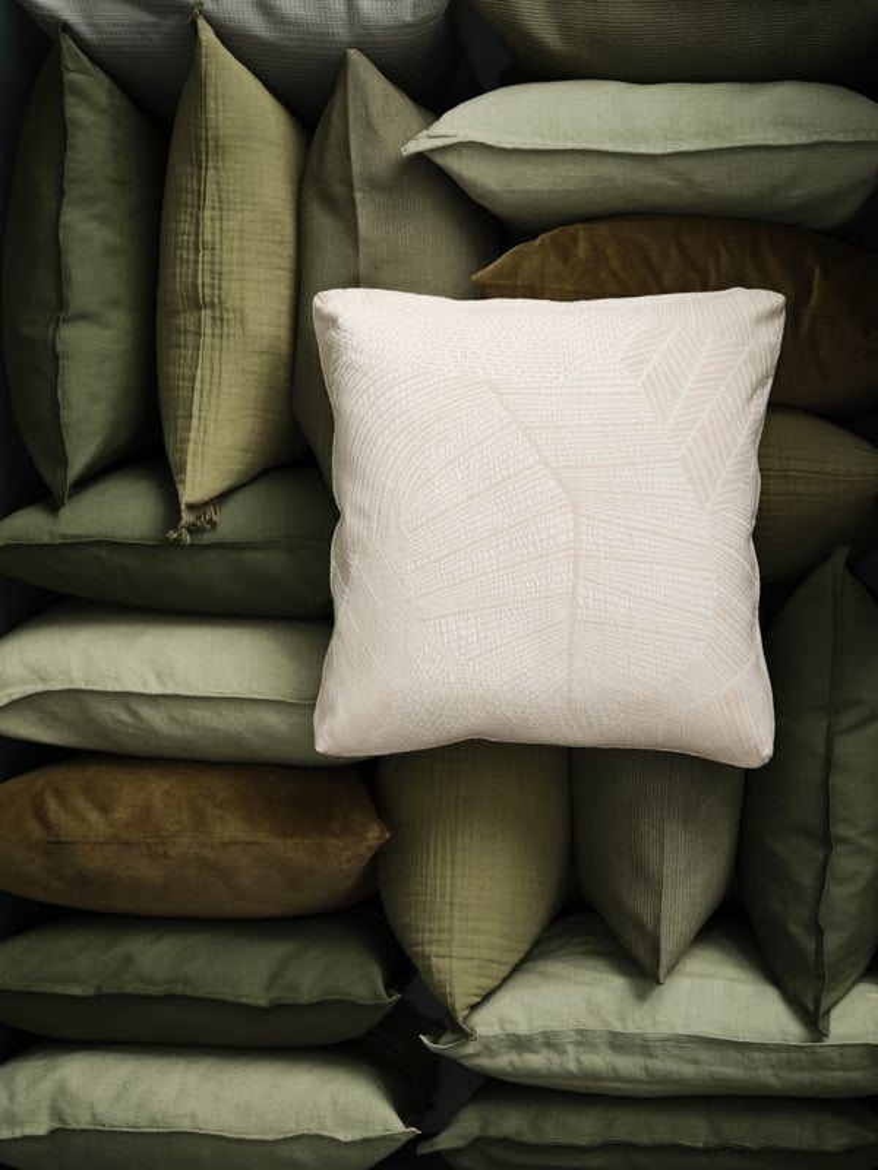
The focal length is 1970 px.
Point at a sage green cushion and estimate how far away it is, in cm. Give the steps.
Pixel: (227, 278)
Endpoints: (201, 524), (205, 24)
Span in pixels = sqrt((205 - 201)**2 + (524 - 24)**2) = 500 px
Real span ~ 48.0 cm
Depth = focal length * real span / span in pixels = 1970 * 48.0 / 500 = 189.1 cm
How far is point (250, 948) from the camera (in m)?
1.97
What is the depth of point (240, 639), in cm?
194.6
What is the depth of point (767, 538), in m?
1.90
